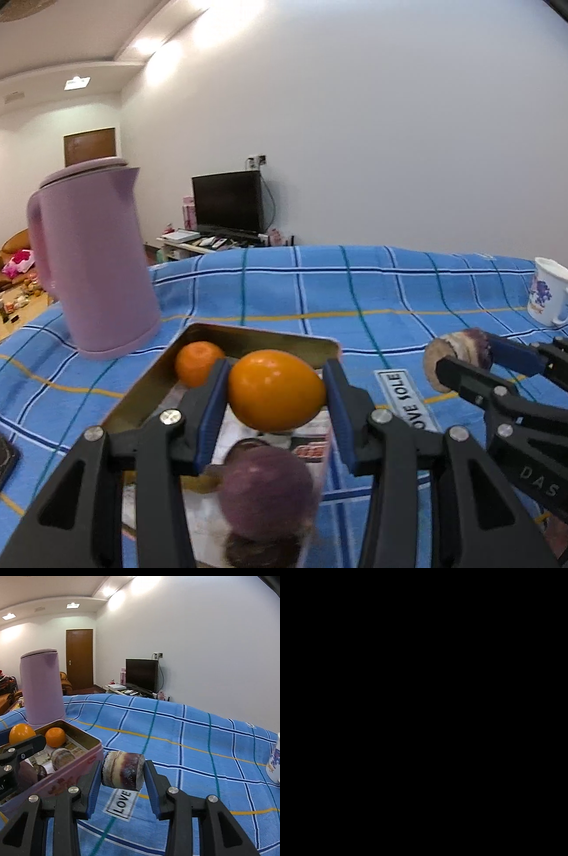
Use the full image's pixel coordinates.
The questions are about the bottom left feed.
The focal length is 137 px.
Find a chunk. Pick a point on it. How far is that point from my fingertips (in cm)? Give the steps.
Where the fingertips would meet: pixel (123, 766), depth ≈ 12.9 cm
Chunk: pixel (123, 770), depth ≈ 10.7 cm
Ahead = object depth - fingertip depth = 10.7 - 12.9 = -2.2 cm
Right of the fingertips ≈ 0.0 cm
Down from the fingertips ≈ -0.3 cm
Total distance = √(ahead² + right² + down²) = √((-2.2)² + 0.0² + (-0.3)²) = 2.2 cm
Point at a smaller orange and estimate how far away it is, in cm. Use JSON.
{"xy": [55, 737], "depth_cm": 26.2}
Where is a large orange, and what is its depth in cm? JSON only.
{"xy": [22, 733], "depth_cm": 12.1}
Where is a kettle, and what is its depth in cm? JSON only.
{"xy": [41, 689], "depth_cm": 31.7}
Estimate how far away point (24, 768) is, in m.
0.131
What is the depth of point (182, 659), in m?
1.317
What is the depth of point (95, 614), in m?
3.243
